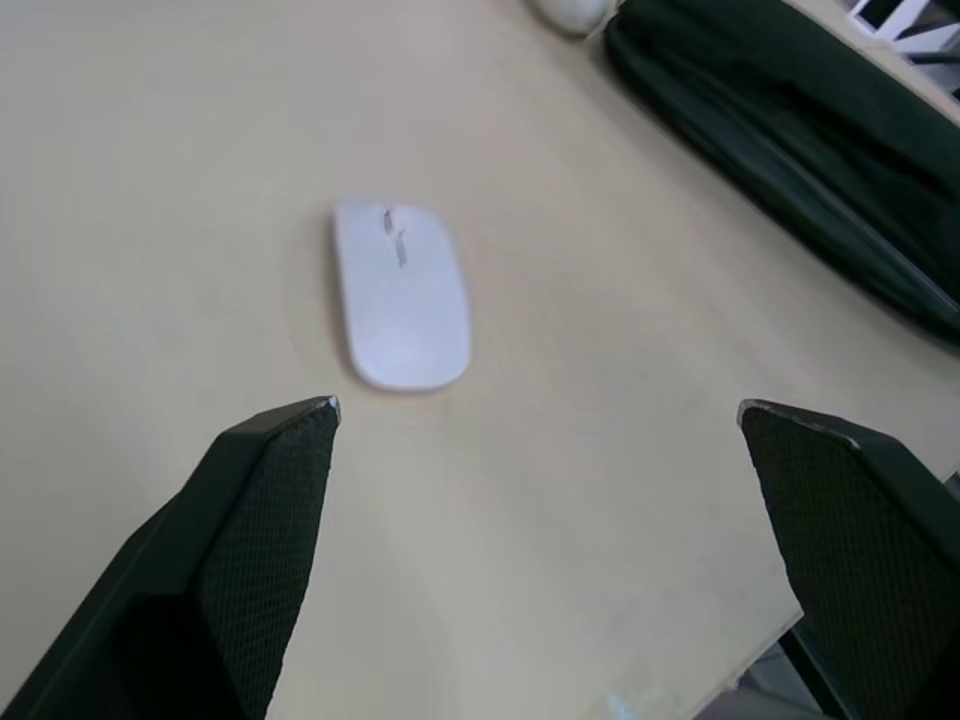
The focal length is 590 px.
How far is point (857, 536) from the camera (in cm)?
7.1
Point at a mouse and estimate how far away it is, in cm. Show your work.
Pixel: (401, 294)
Edge pixels: (340, 301), (464, 285)
Span in pixels = sqrt((464 - 340)^2 + (301 - 285)^2) = 125 px
True span: about 5.9 cm
Depth = focal length * true span / span in pixels = 590 * 5.9 / 125 = 27.8 cm
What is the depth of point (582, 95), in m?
0.442
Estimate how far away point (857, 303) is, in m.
0.377
